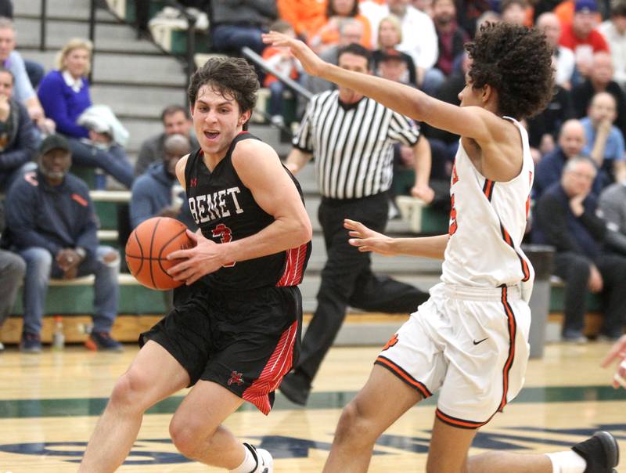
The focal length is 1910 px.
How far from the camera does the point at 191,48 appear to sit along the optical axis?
17.3 metres

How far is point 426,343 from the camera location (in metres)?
6.36

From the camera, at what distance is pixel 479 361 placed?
6.26 meters

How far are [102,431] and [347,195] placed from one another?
5143 mm

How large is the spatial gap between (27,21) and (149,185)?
4.67m

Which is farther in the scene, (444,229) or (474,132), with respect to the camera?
(444,229)

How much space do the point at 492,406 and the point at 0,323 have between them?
25.0 feet

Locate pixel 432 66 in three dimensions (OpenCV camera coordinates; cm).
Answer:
(120, -170, 1919)

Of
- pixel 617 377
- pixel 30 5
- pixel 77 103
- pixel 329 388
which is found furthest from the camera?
pixel 30 5

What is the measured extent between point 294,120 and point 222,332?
12.0m

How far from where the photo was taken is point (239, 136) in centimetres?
692

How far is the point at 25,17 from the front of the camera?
61.7 feet

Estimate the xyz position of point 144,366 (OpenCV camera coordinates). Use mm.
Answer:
(-587, 454, 6642)

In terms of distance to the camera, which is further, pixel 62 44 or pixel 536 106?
pixel 62 44

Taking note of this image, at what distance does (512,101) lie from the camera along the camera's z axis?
6283 mm

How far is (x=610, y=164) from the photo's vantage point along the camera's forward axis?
62.7 feet

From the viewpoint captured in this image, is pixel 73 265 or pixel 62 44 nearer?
pixel 73 265

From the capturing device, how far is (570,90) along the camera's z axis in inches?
790

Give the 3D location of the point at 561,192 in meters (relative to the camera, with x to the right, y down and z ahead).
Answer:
(2.23, -0.40, 17.09)

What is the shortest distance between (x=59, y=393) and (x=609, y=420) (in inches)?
126

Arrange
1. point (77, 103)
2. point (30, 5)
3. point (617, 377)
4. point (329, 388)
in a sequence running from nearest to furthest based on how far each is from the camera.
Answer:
point (617, 377) → point (329, 388) → point (77, 103) → point (30, 5)

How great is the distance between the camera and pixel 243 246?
6666 millimetres

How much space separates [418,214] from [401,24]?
2.83 meters
